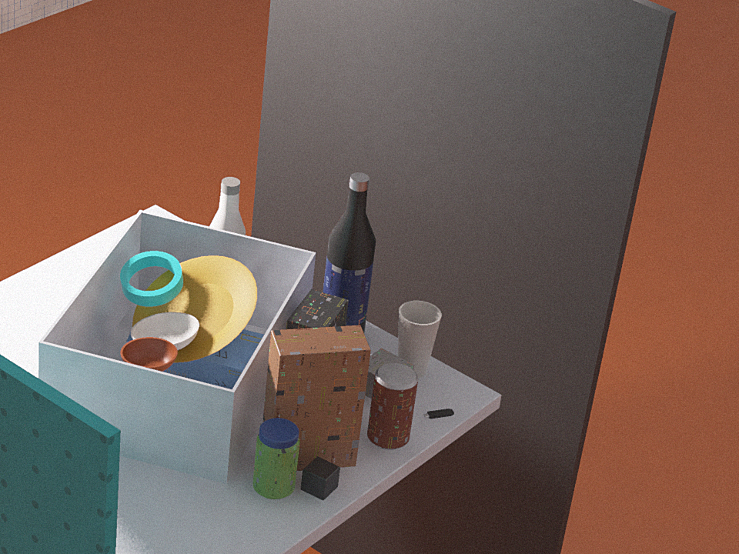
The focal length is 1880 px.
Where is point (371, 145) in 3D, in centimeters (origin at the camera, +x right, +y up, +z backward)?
(0.3, 23.9, -341.3)

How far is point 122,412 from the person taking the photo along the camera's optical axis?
108.59 inches

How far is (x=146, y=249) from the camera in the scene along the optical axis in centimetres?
309.2

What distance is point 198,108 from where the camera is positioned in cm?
550.3

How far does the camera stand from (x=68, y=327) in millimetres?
2833

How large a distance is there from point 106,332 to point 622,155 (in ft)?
2.896

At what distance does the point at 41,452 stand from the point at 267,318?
34.03 inches

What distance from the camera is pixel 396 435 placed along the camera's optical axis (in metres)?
2.864

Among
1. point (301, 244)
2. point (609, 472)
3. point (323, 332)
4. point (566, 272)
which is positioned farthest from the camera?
point (609, 472)

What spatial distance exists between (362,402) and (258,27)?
337.8cm

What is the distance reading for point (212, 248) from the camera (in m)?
3.054

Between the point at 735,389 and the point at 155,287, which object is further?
the point at 735,389

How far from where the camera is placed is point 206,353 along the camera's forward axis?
112.26 inches

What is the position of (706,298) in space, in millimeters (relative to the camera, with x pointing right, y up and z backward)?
(883, -56, -4939)

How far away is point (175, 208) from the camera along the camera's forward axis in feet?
16.510

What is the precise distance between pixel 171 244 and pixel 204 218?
1938 mm

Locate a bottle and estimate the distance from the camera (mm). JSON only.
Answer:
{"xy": [352, 254], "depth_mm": 2996}
